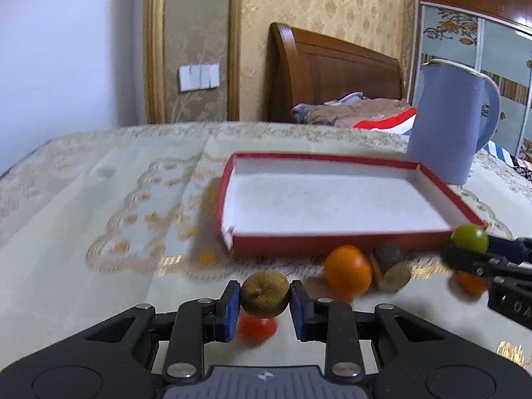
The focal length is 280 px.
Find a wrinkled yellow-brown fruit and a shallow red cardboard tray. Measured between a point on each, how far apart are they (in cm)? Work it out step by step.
Wrinkled yellow-brown fruit: at (263, 294), depth: about 13.9 cm
Shallow red cardboard tray: at (280, 205), depth: about 35.0 cm
Difference in the image plane: about 6.0 cm
Depth difference = 35.0 - 13.9 = 21.1 cm
Distance = sqrt(difference in the image plane^2 + depth difference^2) = sqrt(6.0^2 + 21.1^2) = 21.9 cm
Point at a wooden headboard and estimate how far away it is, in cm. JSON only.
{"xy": [320, 69], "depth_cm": 133.2}
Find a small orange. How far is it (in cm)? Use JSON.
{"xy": [347, 269], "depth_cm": 21.3}
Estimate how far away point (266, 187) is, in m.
0.39
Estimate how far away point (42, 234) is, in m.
0.27
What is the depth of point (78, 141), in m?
0.58
